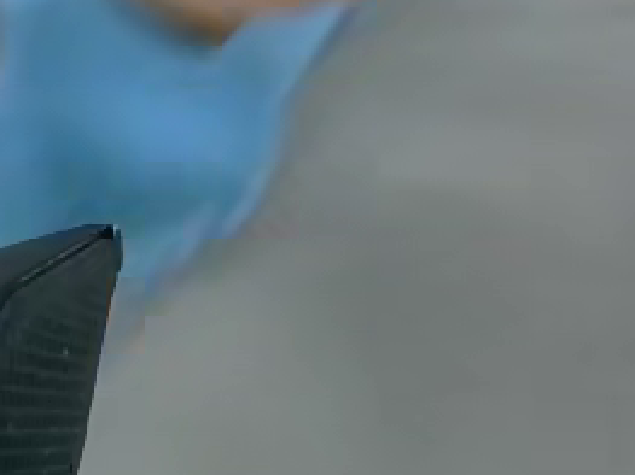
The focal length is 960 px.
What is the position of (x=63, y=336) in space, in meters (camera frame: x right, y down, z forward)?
(-0.023, 0.009, 0.087)

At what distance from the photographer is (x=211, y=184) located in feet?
0.482

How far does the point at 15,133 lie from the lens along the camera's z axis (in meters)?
0.144

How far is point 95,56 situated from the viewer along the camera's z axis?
0.483 feet

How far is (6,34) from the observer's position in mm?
142

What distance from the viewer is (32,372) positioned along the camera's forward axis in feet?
0.257

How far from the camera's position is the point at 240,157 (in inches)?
5.86

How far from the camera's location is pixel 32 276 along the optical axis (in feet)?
0.263

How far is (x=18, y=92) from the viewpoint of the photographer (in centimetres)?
14.4

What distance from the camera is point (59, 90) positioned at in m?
0.146

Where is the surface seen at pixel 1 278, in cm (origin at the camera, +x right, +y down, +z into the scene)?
(-2.5, 0.3, 7.8)

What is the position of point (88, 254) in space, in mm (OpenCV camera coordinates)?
(-22, 2, 94)
